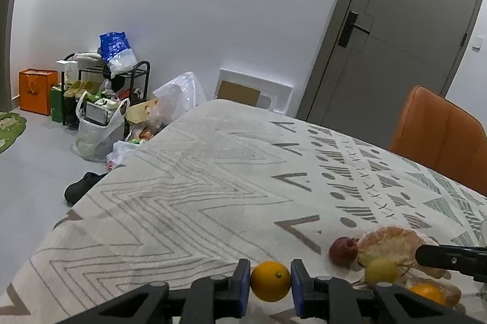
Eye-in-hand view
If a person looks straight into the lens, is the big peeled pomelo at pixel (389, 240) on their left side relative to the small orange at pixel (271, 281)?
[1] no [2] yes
[2] yes

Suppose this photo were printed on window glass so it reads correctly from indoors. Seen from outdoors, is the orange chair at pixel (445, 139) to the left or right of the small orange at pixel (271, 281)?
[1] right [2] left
[2] left

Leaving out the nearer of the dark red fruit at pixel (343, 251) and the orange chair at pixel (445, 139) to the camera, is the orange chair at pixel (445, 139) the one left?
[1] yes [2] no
[1] yes

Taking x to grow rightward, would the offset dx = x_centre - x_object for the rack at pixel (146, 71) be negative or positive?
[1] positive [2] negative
[1] positive

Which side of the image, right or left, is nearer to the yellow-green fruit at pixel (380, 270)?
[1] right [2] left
[1] right

